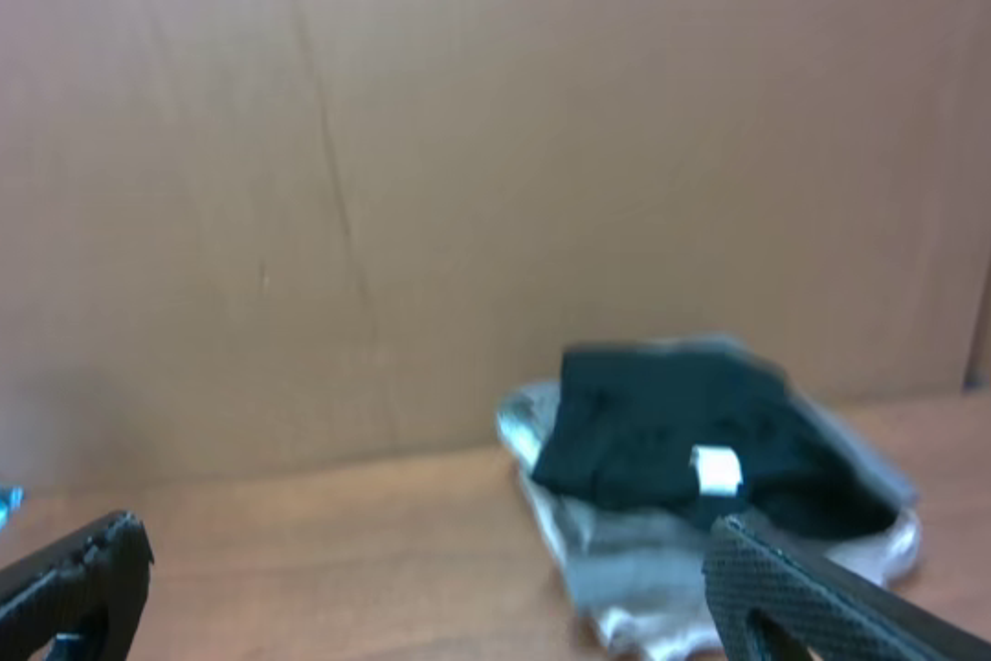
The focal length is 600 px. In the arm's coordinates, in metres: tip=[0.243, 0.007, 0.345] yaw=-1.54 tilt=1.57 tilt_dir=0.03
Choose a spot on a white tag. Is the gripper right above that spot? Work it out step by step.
White tag: at (714, 459)
Where the gripper would land: below the picture
Gap right in the picture ≈ 0.176 m
Gap up in the picture ≈ 0.291 m
Picture right, in the arm's axes = (cos(yaw), sin(yaw)) = (cos(-1.54), sin(-1.54)) = (0.031, -1.000)
Picture up, in the arm's axes = (-sin(yaw), cos(yaw)) = (1.000, 0.031)
Move = gap right * picture right + gap up * picture up = 0.176 * (0.031, -1.000) + 0.291 * (1.000, 0.031) = (0.296, -0.167) m
Goal = tip + move = (0.243, 0.007) + (0.296, -0.167) = (0.539, -0.160) m
Length of the move = sqrt(0.296^2 + (-0.167)^2) = 0.340 m
Lined up (within 0.02 m)? 0.340 >= 0.02, so no
